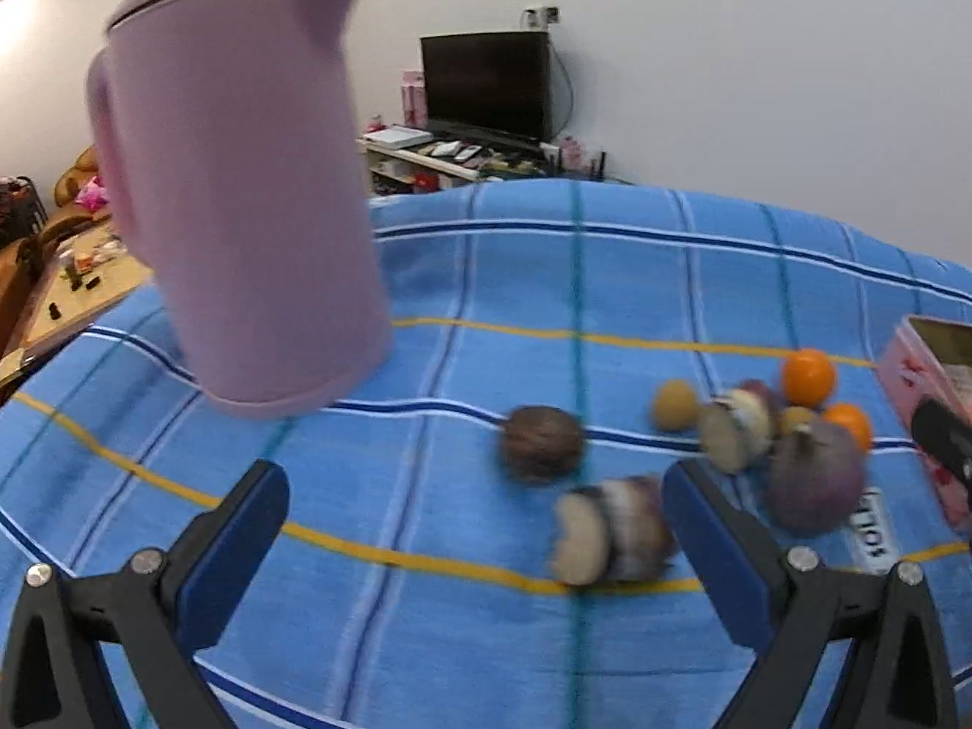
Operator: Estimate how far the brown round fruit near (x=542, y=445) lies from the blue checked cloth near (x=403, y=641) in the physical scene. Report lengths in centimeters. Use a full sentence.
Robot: Between the blue checked cloth near (x=403, y=641) and the brown round fruit near (x=542, y=445), the distance is 10 cm.
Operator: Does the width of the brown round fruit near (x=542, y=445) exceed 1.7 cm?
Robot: Yes
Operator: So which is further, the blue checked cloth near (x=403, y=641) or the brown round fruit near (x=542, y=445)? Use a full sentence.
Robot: When the blue checked cloth near (x=403, y=641) and the brown round fruit near (x=542, y=445) are compared by camera distance, the farther is the brown round fruit.
